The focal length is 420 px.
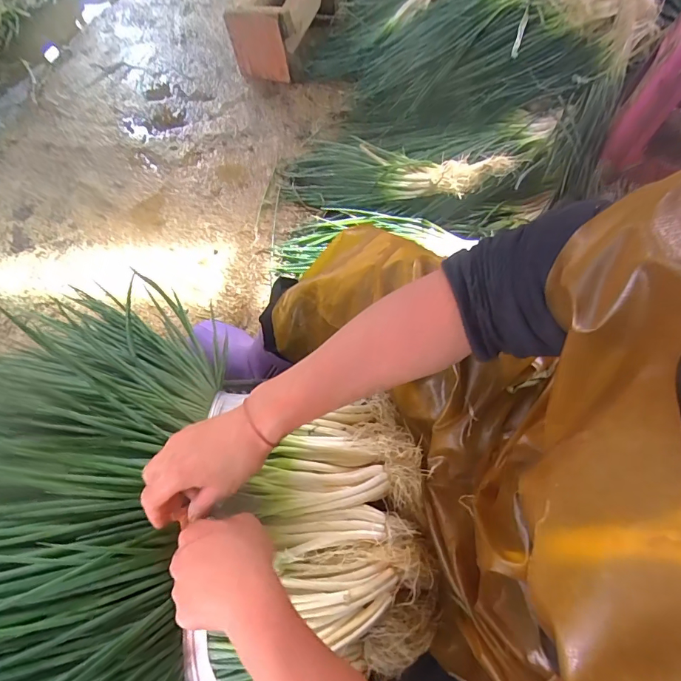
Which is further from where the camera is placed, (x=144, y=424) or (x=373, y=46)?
(x=373, y=46)

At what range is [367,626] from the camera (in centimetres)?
39.1

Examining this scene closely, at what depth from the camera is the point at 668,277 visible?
7.79 inches

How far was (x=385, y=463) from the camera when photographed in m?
0.462

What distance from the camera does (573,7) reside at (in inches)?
35.24

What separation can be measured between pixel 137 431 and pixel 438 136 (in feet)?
2.891

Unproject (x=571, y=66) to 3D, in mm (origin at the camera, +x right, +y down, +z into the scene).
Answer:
(507, -595, 932)

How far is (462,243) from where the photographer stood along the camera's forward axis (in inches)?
34.71

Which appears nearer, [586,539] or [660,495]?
[660,495]

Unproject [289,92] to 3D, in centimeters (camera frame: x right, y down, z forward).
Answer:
(-14.0, -68.7, 120.1)

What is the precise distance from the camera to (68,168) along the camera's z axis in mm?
1120

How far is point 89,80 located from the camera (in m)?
1.291

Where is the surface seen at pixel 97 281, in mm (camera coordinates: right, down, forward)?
(-536, -128, 943)

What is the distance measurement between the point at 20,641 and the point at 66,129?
1.298 metres

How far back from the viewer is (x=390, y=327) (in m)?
0.335

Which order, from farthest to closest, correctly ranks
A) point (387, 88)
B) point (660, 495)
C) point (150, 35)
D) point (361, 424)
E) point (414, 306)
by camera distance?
point (150, 35), point (387, 88), point (361, 424), point (414, 306), point (660, 495)

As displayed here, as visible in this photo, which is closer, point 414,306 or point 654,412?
point 654,412

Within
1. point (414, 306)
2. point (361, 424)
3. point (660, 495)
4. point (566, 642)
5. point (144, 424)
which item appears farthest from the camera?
point (361, 424)

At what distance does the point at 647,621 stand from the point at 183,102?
4.708 ft

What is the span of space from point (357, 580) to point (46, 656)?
0.868 feet

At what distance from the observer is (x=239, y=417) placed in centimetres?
35.7

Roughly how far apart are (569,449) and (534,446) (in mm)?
170

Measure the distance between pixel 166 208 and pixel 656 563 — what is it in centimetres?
110.8
